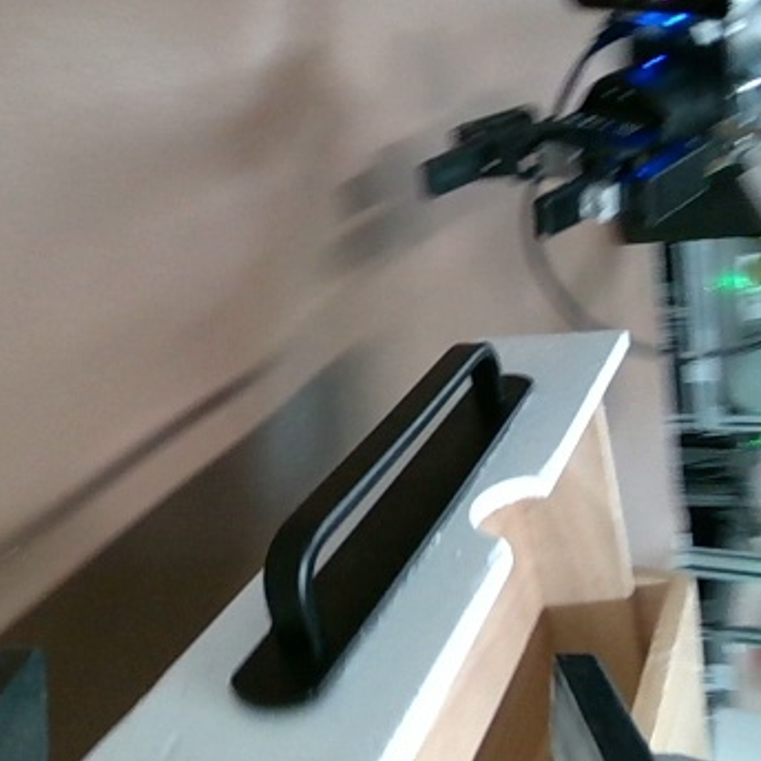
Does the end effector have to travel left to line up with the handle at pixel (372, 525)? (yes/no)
no
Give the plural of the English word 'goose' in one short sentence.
The plural of 'goose' is 'geese'.
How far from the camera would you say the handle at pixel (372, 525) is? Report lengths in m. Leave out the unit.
0.288
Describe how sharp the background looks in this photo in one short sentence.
The background is noticeably blurry.
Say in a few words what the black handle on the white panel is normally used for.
Pulling the drawer open or shut
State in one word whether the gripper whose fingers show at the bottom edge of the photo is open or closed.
Open
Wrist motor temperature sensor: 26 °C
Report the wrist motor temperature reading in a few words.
26 °C
